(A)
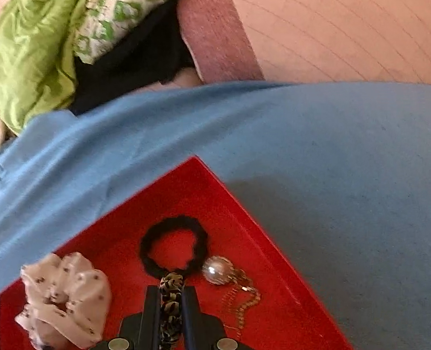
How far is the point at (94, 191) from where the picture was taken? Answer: 26.9 cm.
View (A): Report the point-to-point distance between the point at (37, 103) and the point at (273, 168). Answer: 44.0 cm.
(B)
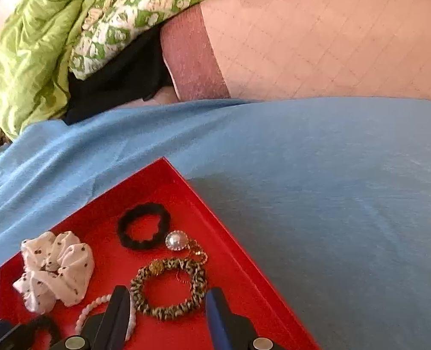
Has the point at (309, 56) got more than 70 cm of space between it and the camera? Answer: No.
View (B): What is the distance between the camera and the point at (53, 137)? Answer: 43.9 cm.
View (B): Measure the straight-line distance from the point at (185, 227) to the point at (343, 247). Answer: 14.0 cm.
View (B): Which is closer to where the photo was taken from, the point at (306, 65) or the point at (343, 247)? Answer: The point at (343, 247).
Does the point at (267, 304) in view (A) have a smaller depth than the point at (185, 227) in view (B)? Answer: Yes.
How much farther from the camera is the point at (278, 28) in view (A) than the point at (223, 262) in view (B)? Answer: 9.7 cm.
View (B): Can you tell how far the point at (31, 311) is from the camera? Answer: 19.2 cm.
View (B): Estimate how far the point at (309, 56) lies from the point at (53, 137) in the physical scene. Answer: 47.3 cm.
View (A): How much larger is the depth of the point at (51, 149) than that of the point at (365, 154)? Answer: 13.1 cm.
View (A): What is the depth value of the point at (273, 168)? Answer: 22.5 cm.
